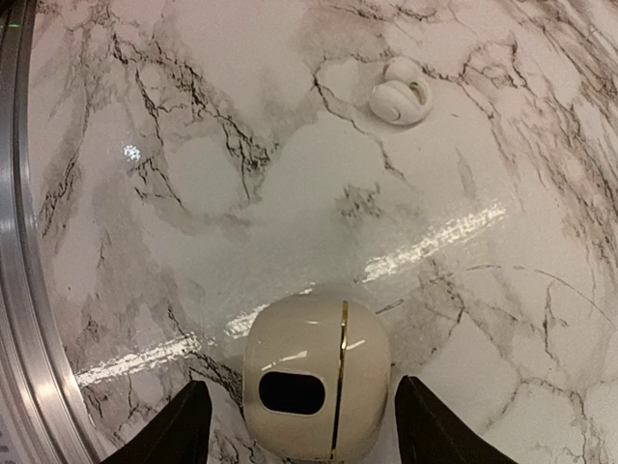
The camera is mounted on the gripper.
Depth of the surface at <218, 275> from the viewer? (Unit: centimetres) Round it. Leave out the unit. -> 12
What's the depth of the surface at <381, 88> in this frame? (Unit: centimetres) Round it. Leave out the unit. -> 10
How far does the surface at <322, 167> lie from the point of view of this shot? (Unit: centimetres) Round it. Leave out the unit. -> 12
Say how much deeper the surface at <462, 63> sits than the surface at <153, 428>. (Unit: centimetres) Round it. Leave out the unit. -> 5
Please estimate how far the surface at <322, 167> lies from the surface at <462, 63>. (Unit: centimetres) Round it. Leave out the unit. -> 8
